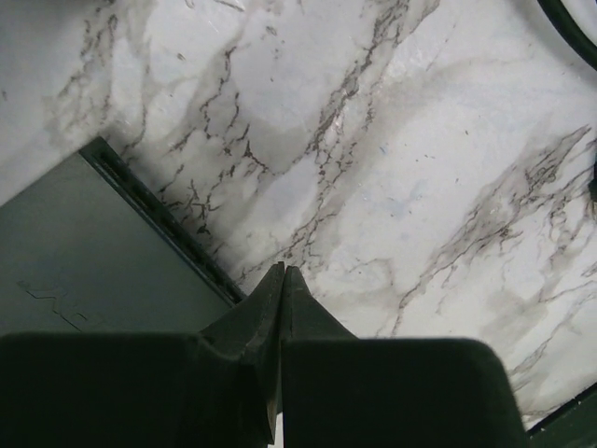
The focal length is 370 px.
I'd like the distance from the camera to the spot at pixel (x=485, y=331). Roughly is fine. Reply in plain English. The spot at pixel (x=485, y=331) appears at a camera distance of 0.24 metres.
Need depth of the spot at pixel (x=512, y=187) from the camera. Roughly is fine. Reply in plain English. From where the picture was taken, the spot at pixel (x=512, y=187) is about 0.19 metres away.
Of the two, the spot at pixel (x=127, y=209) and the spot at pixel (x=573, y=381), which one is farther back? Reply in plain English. When the spot at pixel (x=127, y=209) and the spot at pixel (x=573, y=381) are compared by camera distance, the farther is the spot at pixel (x=573, y=381).
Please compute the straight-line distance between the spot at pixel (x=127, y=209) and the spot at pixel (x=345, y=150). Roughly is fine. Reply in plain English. The segment joining the spot at pixel (x=127, y=209) and the spot at pixel (x=345, y=150) has a length of 0.09 metres.
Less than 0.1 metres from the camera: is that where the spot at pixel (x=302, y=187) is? nope
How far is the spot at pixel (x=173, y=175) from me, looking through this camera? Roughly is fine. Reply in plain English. The distance from the camera to the spot at pixel (x=173, y=175) is 0.16 metres.
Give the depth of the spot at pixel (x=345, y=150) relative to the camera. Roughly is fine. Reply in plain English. Judging by eye, the spot at pixel (x=345, y=150) is 0.17 metres from the camera.
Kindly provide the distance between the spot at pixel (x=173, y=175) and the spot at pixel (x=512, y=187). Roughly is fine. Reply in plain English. A straight line from the spot at pixel (x=173, y=175) to the spot at pixel (x=512, y=187) would be 0.17 metres long.
